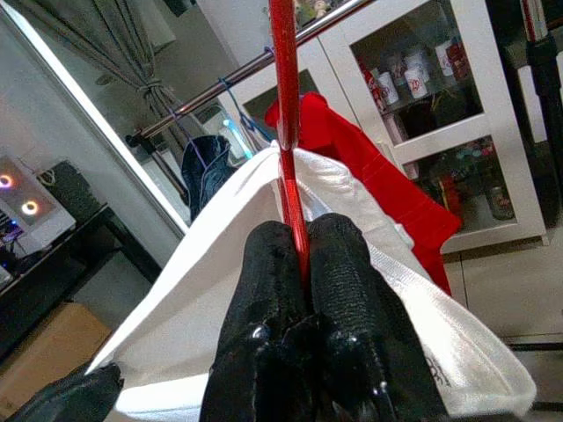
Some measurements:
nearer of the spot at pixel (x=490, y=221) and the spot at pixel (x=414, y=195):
The spot at pixel (x=414, y=195).
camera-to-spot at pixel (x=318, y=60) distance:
36 inches.
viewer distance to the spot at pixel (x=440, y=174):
41 inches.
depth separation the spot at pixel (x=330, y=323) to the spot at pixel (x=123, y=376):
5 inches.
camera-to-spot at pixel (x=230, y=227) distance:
5 inches.
